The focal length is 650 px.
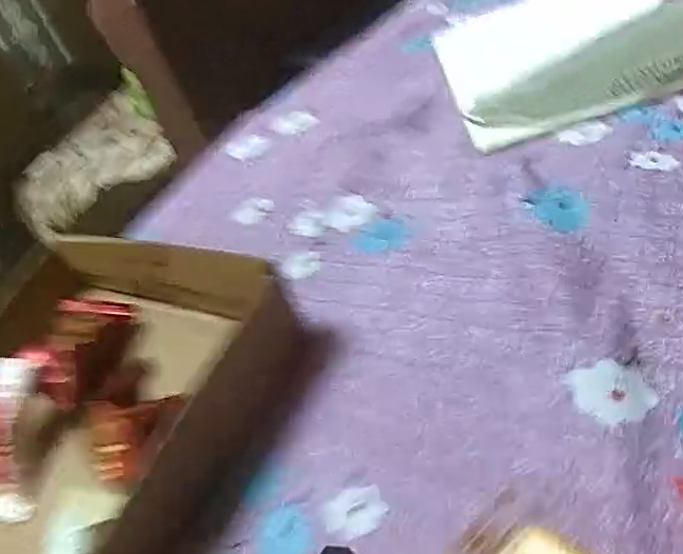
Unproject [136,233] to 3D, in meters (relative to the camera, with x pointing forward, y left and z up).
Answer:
(0.402, 0.132, 0.031)

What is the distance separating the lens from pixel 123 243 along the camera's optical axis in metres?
0.30

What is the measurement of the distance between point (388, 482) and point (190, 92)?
125.4cm

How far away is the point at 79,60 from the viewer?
10.015 feet

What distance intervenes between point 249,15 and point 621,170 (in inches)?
49.29

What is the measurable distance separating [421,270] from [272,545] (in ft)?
0.39

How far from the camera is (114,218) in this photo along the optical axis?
1383 mm

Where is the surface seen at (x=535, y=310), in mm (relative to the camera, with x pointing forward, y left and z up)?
(207, -64, -11)

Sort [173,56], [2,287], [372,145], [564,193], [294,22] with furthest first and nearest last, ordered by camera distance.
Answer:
[2,287] > [294,22] > [173,56] > [372,145] > [564,193]

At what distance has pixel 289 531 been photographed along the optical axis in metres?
0.19

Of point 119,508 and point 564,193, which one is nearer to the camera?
point 119,508

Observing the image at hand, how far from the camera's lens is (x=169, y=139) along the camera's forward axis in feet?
4.75

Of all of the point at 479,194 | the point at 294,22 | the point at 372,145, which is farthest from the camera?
the point at 294,22

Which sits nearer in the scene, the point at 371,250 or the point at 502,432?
the point at 502,432

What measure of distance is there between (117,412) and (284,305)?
2.85 inches

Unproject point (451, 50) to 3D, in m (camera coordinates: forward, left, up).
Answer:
(0.406, -0.064, 0.151)

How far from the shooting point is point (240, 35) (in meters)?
1.33

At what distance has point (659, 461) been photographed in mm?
148

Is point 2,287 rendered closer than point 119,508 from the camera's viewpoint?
No

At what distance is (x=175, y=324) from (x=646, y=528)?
0.23 metres

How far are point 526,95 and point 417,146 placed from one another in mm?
60

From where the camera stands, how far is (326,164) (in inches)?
13.69

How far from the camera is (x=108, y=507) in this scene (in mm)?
211
